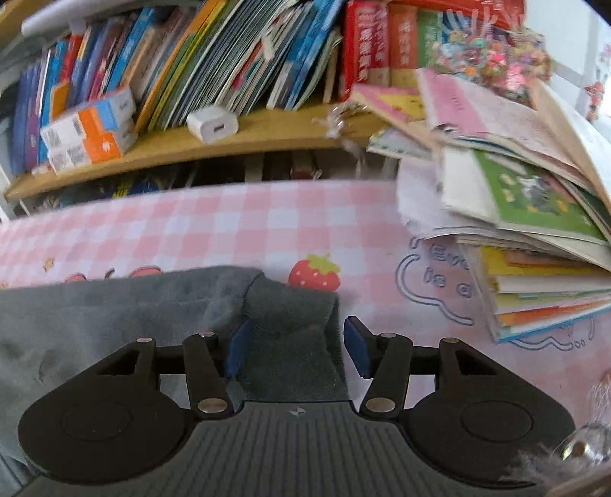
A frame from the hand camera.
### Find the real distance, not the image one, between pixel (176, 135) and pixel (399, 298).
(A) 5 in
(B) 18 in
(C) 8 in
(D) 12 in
D

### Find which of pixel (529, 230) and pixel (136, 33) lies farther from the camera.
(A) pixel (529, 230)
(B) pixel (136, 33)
B

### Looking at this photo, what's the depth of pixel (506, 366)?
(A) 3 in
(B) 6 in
B

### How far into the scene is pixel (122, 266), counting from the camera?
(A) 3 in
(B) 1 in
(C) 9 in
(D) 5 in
C

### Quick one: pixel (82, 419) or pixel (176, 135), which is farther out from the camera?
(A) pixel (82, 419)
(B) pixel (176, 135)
B

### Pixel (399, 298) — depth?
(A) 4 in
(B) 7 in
B

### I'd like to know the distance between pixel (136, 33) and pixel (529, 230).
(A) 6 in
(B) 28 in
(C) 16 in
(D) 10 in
C

